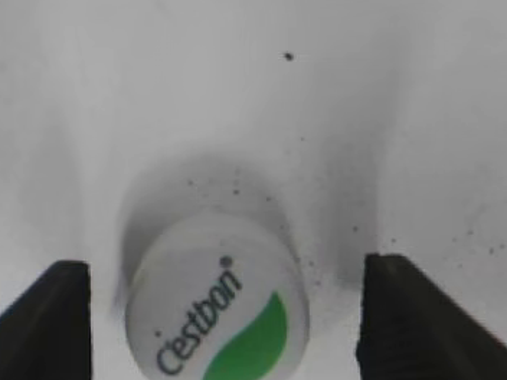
The straight-line distance between the gripper tips and the white cap is 9 millimeters.
